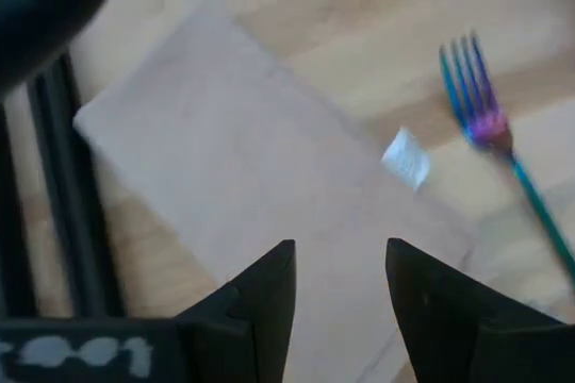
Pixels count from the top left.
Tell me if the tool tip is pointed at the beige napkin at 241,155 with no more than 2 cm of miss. no
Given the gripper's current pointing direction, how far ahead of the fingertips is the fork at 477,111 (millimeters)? roughly 105 mm
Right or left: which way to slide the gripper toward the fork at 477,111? right
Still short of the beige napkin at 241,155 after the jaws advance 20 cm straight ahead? no
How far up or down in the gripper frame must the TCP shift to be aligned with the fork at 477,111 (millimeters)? 33 mm up
